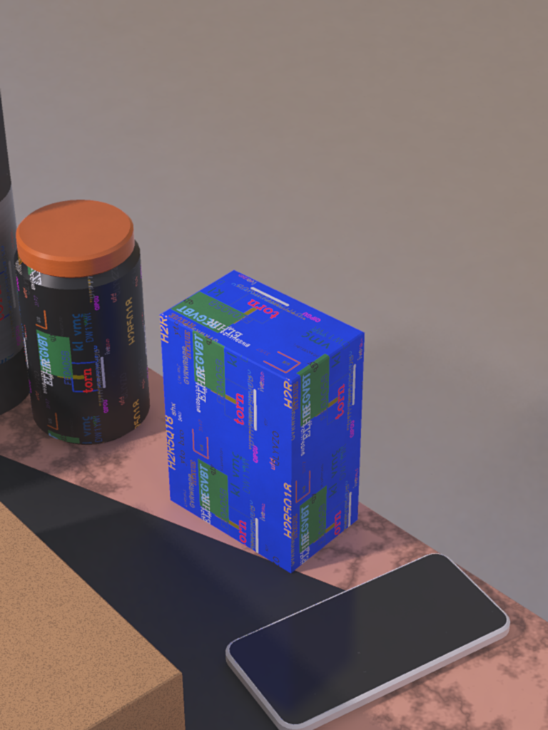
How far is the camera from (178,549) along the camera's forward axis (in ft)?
3.072

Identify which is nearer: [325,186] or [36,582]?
[36,582]

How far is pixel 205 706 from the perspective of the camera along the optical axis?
2.744ft

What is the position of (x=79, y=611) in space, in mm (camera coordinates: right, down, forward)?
(-97, 123, 773)

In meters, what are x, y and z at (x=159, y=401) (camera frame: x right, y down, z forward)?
(-0.078, 0.025, 1.057)

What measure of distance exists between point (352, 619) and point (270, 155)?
7.729 feet

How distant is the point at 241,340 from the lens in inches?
34.12

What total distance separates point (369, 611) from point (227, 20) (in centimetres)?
298.7

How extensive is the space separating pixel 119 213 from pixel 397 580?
28.6 cm

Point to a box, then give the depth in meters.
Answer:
[263,416], 0.866 meters

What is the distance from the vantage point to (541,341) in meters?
2.627

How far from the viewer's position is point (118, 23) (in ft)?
12.120

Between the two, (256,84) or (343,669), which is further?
(256,84)

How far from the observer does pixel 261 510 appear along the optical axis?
910mm

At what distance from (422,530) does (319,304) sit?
0.605 metres

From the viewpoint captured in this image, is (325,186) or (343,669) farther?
(325,186)

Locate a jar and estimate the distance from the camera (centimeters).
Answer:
[83, 321], 95.4 centimeters

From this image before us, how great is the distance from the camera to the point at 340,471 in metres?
0.916

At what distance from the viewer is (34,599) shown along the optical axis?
0.780m
